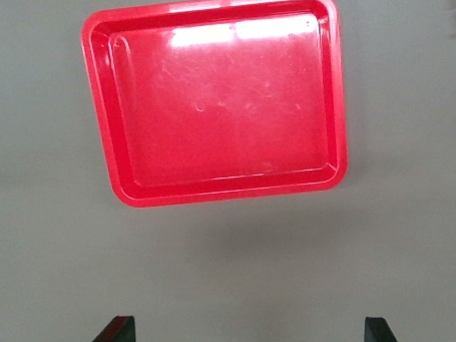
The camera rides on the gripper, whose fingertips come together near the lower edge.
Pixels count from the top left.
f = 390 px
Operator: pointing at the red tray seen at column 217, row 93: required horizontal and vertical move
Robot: 2.8 inches left, 5.8 inches up
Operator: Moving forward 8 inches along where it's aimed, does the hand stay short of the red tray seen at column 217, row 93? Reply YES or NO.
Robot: YES
